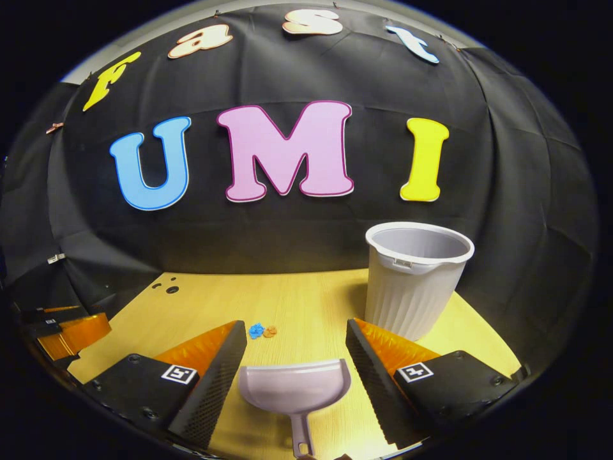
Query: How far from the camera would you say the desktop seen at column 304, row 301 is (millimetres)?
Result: Approx. 555 mm
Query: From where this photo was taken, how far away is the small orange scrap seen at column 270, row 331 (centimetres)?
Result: Approx. 43.1 cm
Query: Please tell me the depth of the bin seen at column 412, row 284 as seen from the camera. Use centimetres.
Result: Approx. 26.9 cm
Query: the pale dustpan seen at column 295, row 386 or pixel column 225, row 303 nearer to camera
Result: The pale dustpan seen at column 295, row 386
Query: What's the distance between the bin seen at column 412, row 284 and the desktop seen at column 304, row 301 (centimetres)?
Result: Approx. 35.9 cm
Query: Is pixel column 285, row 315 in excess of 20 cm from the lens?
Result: Yes
